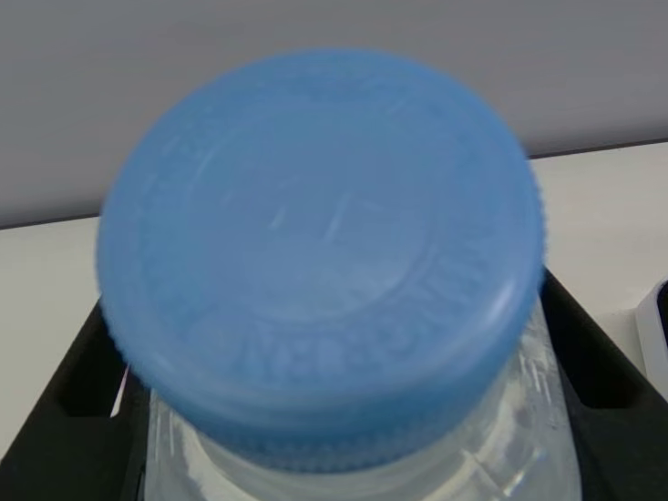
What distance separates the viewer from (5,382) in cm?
23.3

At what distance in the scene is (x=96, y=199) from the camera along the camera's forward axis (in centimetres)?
28.3

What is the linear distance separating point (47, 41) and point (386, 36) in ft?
0.426

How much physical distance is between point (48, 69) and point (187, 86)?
5.5 cm

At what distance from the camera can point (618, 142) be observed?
11.37 inches

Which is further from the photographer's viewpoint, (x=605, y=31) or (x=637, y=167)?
(x=637, y=167)

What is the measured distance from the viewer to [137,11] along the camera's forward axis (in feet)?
0.687

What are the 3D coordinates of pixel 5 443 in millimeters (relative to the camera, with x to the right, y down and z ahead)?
(-128, 75, 216)

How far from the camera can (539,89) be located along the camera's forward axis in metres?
0.259

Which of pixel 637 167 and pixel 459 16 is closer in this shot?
pixel 459 16

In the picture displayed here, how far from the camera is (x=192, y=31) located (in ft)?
0.719

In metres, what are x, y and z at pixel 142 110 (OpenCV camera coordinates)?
(-0.082, -0.060, 0.245)

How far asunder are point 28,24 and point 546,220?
22.2 centimetres

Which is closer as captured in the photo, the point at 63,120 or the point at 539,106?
the point at 63,120

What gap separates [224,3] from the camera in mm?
212

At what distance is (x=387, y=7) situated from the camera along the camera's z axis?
22.1 centimetres

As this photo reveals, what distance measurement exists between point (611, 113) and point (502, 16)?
3.11 inches

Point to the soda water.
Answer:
(320, 260)
